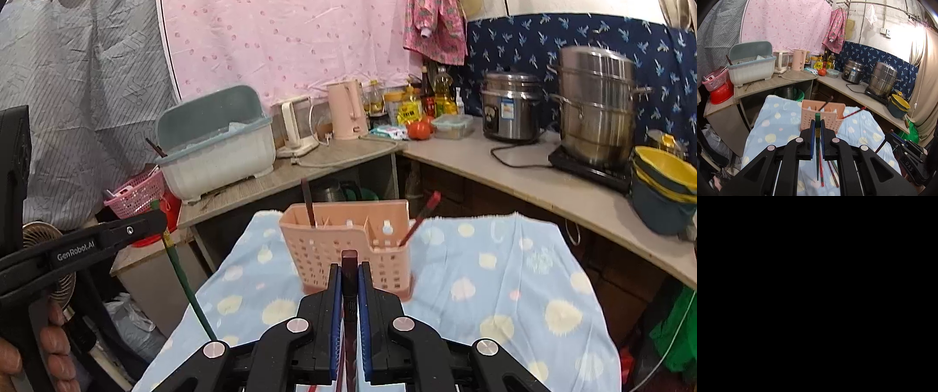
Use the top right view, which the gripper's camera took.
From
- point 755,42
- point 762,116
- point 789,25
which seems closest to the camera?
point 762,116

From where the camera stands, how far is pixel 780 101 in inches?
21.65

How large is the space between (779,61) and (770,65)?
0.18 metres

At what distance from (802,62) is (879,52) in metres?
1.01

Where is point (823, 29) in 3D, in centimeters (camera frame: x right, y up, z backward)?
(8.9, 102.1, -111.7)

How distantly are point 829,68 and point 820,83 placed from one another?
289 millimetres

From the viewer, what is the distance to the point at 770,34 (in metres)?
0.65

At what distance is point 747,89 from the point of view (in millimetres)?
511

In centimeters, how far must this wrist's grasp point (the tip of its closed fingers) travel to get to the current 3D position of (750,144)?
35.7

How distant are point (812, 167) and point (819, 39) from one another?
4.783ft

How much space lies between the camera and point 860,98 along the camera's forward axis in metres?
0.77

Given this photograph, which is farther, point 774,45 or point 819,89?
point 819,89

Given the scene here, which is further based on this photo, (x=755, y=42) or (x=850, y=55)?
(x=850, y=55)

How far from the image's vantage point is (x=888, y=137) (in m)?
0.14

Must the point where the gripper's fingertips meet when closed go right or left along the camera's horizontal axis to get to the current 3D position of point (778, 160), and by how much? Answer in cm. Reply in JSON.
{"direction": "left", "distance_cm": 3.2}

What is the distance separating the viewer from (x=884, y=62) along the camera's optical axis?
0.90 meters

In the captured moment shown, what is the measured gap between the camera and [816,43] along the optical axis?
3.970ft

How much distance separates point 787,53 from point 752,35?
0.42 meters

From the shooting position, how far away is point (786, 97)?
95.0 centimetres

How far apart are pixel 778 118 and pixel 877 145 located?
0.55 metres

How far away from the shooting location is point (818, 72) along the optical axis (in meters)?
1.07

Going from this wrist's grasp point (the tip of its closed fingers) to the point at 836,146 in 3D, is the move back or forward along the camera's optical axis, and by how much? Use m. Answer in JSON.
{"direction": "back", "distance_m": 0.061}

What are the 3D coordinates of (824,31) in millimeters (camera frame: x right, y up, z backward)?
(107, 994, -1129)

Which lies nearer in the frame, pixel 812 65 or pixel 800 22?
pixel 800 22

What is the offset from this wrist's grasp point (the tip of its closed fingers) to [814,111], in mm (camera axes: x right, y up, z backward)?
(-12, -14, -209)

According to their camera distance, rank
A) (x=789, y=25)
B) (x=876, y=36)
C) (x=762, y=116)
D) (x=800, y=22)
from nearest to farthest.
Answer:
(x=762, y=116), (x=789, y=25), (x=800, y=22), (x=876, y=36)

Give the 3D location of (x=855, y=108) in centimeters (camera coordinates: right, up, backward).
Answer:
(28.0, -7.9, -64.2)
